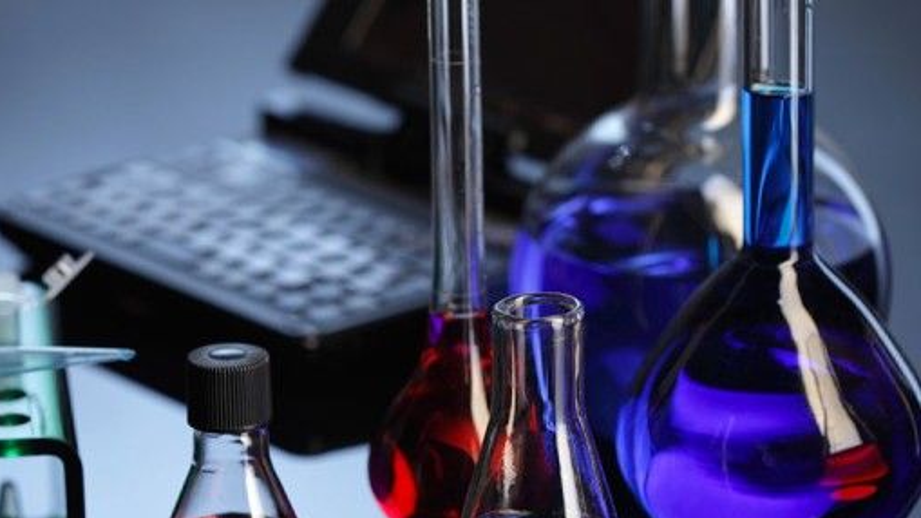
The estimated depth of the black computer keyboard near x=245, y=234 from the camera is 1.2 m.
